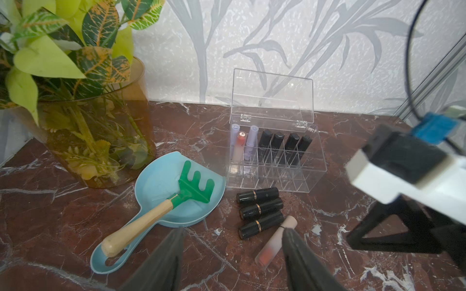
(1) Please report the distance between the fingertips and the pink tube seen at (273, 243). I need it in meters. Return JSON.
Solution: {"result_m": 0.185}
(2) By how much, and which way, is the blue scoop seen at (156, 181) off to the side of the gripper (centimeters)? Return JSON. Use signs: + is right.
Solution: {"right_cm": -13.9}
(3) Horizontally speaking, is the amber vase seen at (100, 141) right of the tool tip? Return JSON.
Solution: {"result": false}
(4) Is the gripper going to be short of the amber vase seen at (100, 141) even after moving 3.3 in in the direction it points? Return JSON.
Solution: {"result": true}
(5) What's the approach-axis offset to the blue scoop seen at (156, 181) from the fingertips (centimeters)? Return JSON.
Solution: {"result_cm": 17.9}
